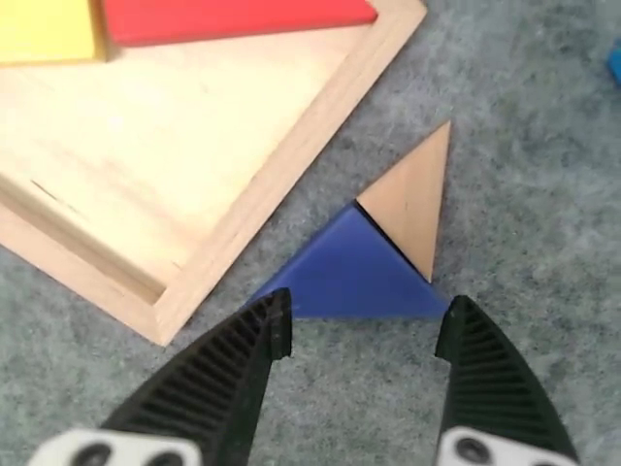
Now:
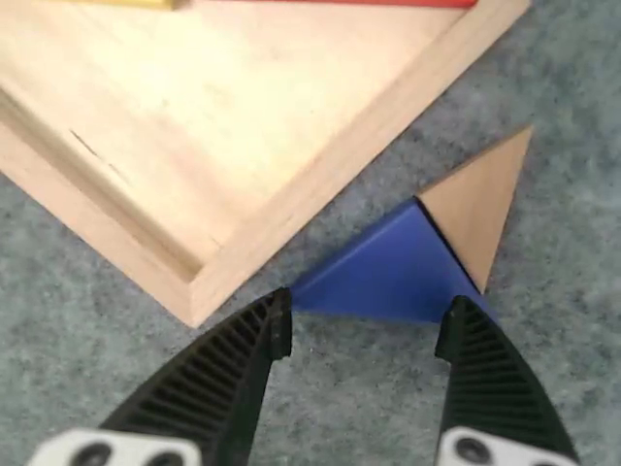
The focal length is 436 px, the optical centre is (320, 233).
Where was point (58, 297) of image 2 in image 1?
[40, 332]
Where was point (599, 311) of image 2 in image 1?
[550, 285]
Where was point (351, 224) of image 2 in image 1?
[300, 233]
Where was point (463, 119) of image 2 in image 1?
[388, 123]
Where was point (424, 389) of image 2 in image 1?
[394, 380]
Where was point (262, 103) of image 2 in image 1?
[200, 133]
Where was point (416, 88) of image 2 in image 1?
[334, 102]
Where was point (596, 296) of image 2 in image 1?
[544, 271]
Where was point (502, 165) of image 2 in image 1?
[427, 161]
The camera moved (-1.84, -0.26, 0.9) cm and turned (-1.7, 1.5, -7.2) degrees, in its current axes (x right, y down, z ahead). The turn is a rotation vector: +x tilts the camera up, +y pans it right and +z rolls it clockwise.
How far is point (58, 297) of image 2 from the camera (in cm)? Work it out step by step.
Match in image 1: (40, 332)
Lens distortion: small
With the camera's turn undone = (40, 332) rotated by (1.7, -1.5, 7.2) degrees = (16, 283)
Parallax in x = 16 − 58 = -42 px
Pixels from centre = 16 − 320 = -304 px
Depth = (focal length × move right − pixels from centre × move ahead) / parallax = (436 × (-1.84) − (-304) × 0.9) / (-42) = (-802.24 − (-273.6)) / (-42) = -528.64 / (-42) = 12.6 cm
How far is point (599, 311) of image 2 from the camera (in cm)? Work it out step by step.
Match in image 1: (550, 285)
Lens distortion: small
With the camera's turn undone = (550, 285) rotated by (1.7, -1.5, 7.2) degrees = (527, 299)
Parallax in x = 527 − 599 = -72 px
Pixels from centre = 527 − 320 = 207 px
Depth = (focal length × move right − pixels from centre × move ahead) / parallax = (436 × (-1.84) − 207 × 0.9) / (-72) = (-802.24 − 186.3) / (-72) = -988.54 / (-72) = 13.7 cm
